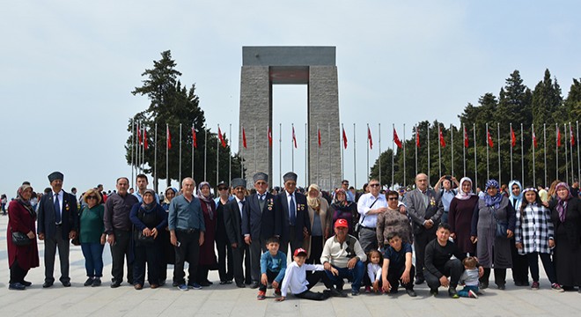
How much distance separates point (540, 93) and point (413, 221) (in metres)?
41.6

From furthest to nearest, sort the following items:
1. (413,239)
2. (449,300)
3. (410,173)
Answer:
(410,173) > (413,239) > (449,300)

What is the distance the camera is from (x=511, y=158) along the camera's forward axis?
40188 mm

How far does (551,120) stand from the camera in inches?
1741

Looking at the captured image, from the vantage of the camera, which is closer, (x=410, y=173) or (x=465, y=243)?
(x=465, y=243)

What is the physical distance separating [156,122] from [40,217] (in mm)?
31688

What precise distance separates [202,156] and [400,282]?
34.5 meters

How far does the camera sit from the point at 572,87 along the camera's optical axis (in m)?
42.7

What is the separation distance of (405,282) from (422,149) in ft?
182

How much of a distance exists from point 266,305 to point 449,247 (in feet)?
8.00

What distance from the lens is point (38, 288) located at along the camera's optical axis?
7.88 meters

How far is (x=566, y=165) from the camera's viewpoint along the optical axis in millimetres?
37875

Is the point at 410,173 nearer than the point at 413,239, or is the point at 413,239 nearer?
the point at 413,239

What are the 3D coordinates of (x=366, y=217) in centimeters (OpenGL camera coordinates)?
(106, -82, -805)

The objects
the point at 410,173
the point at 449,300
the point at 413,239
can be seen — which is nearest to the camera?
the point at 449,300

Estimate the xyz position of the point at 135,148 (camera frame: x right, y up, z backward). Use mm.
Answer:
(-10382, 676, -38625)

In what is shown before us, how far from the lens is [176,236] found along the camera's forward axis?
7809 millimetres

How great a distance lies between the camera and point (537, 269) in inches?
303

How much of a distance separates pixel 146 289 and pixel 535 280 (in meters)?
5.19

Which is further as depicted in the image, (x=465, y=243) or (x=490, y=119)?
(x=490, y=119)

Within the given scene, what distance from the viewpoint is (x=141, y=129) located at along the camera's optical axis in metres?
38.5

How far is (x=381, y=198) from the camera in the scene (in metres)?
8.14

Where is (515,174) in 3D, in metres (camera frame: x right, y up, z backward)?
(16.93, -1.23, -43.50)
